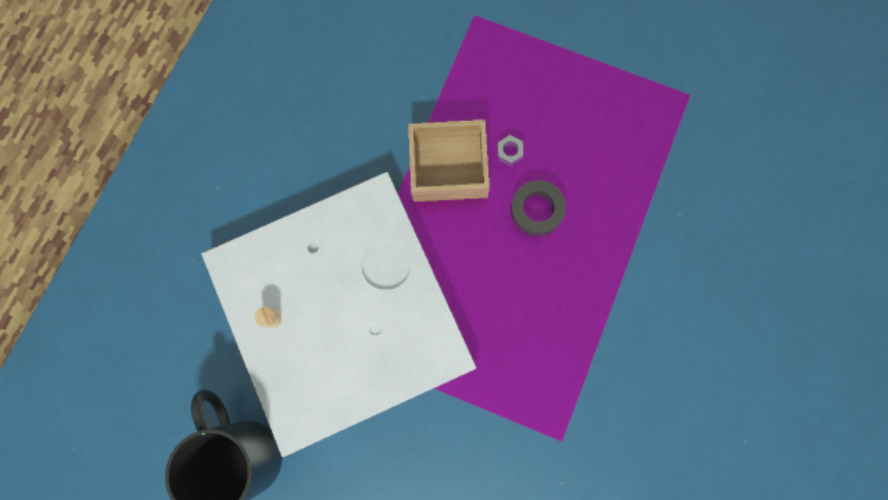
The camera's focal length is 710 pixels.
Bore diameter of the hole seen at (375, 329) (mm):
13
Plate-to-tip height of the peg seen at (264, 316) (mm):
31
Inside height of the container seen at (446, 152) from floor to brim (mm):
36
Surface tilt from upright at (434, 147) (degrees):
90
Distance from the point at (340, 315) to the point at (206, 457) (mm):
189
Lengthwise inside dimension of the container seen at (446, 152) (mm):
68
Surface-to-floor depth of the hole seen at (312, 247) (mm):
9
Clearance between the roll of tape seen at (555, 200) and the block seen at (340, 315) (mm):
99
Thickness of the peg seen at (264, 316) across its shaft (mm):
18
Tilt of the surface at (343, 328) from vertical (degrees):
90
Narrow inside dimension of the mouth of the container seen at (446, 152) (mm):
61
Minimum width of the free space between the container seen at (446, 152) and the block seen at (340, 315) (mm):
13
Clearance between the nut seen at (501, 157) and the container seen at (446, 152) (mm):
13
